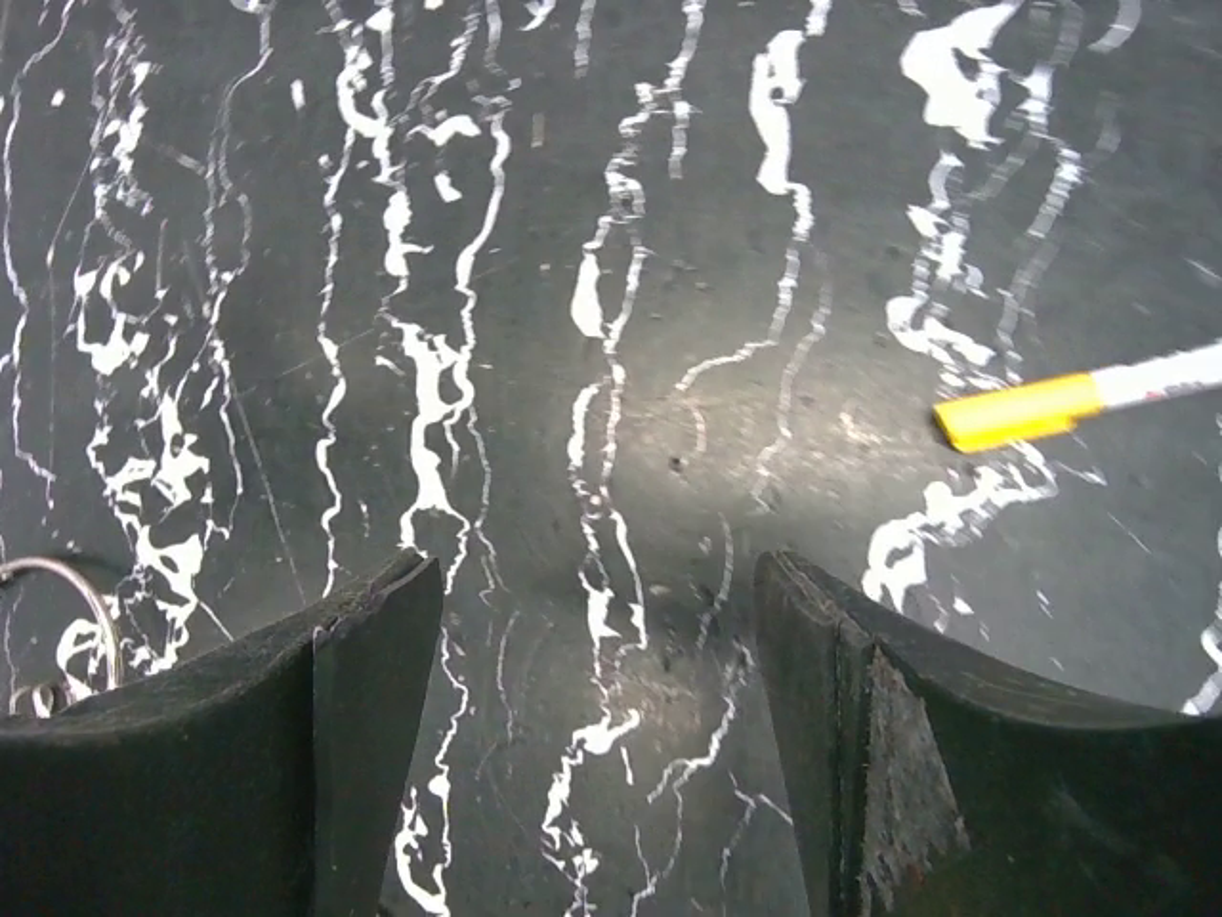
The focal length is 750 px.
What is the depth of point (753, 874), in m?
0.227
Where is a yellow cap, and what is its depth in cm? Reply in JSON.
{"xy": [1037, 409], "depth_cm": 20.9}
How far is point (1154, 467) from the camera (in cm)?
21.2
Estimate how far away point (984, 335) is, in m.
0.221
